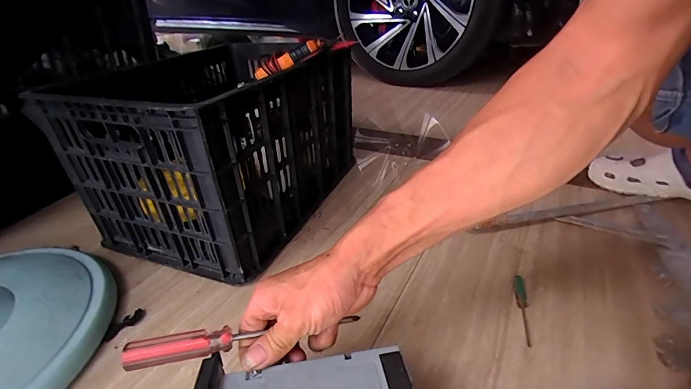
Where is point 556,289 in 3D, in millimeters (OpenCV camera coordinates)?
(298, 135, 494)

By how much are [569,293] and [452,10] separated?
1.116 meters

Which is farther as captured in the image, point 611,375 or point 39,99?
point 39,99

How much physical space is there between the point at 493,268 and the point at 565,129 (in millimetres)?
338

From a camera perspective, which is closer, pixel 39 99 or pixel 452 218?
pixel 452 218

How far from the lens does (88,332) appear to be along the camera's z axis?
1.482ft

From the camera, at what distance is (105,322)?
0.475m

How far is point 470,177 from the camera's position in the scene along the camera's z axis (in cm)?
27.7

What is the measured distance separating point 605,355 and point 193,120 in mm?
551

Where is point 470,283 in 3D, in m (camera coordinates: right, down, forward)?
(0.187, 0.132, 0.520)

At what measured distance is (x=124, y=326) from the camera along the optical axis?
47.7 cm

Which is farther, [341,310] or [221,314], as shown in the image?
[221,314]

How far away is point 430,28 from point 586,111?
3.985 ft

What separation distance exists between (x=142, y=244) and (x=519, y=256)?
24.41 inches

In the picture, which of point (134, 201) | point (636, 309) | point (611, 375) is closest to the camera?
point (611, 375)

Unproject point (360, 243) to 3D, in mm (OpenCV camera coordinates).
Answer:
(13, 41, 291)

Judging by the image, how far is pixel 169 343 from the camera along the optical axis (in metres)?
0.288

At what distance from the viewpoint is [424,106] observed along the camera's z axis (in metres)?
1.279

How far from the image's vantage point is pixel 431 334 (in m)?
0.448

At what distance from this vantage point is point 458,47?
1273 millimetres

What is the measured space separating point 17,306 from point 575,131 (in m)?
0.665

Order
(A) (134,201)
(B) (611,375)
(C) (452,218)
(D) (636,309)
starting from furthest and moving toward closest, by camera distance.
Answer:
(A) (134,201)
(D) (636,309)
(B) (611,375)
(C) (452,218)

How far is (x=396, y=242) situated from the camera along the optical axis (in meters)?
0.288
